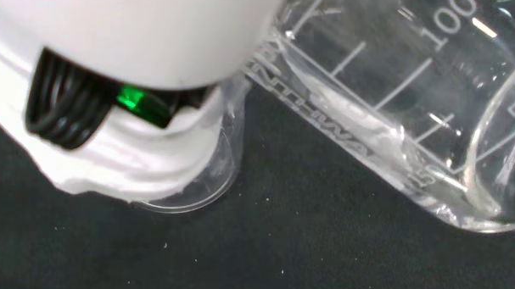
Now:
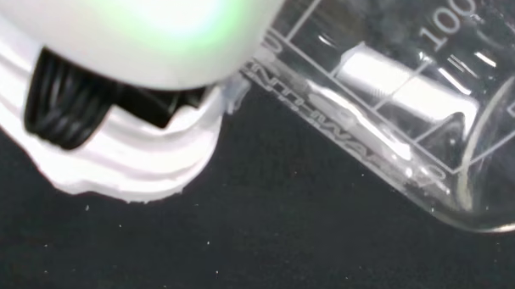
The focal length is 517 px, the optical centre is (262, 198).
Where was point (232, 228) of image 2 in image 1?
[307, 256]
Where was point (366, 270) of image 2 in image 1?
out of view
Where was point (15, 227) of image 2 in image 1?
[103, 269]
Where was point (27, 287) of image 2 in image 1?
out of view
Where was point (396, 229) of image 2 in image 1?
[499, 245]
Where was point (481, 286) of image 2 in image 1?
out of view
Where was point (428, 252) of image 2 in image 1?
out of view
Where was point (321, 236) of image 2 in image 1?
[408, 258]
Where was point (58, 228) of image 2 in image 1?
[140, 267]
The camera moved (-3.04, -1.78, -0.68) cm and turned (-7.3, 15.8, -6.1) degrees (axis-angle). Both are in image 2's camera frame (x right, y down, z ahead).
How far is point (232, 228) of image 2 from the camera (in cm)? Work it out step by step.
Match in image 1: (307, 256)
Lens distortion: small
With the camera's turn undone = (307, 256) rotated by (7.3, -15.8, 6.1) degrees = (160, 187)
Shift in x = 160 - 232 = -72 px
Pixels from centre = 160 - 262 = -102 px
Depth = (focal length * move right - pixels from centre * move ahead) / shift = (517 * (-3.04) - (-102) * (-0.68)) / (-72) = (-1571.68 - 69.36) / (-72) = -1641.04 / (-72) = 22.8 cm
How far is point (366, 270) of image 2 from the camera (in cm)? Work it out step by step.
Match in image 1: out of view, so can't triangulate
Depth by eye ≈ 24.6 cm
